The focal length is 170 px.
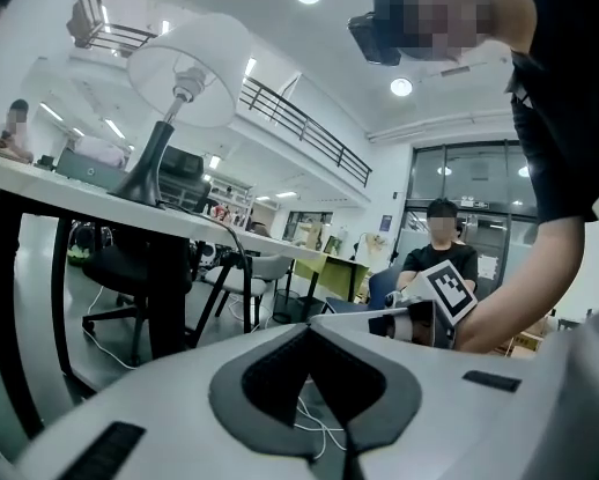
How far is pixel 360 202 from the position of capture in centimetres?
472.6

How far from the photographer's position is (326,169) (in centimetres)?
389.2

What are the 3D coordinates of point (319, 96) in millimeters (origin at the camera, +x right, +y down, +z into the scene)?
(494, -3681, 3703)

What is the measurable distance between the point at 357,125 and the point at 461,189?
3.382 m

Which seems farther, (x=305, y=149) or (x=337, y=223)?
(x=337, y=223)

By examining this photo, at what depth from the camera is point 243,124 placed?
8.924ft

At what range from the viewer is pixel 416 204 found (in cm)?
396.6

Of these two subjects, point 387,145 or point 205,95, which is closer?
point 205,95

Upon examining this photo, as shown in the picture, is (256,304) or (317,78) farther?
(317,78)

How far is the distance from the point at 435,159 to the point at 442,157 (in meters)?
0.193

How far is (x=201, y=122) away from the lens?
0.307m

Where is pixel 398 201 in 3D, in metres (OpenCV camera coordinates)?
(2.561, -0.994, 4.095)

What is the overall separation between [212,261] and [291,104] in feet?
11.596

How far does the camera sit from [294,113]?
3441mm

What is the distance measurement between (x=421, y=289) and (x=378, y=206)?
4930mm

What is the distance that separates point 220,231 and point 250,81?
4.221 meters

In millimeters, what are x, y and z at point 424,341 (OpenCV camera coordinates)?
(126, 103, 138)

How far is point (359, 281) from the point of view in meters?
1.649

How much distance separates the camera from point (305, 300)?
140.1 centimetres

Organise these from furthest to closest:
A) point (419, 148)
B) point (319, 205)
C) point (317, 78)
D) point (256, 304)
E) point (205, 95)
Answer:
1. point (319, 205)
2. point (419, 148)
3. point (317, 78)
4. point (256, 304)
5. point (205, 95)

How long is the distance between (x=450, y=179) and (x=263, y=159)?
4607 millimetres

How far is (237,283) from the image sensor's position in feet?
2.963

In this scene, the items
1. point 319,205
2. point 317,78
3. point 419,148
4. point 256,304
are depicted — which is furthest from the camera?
point 319,205
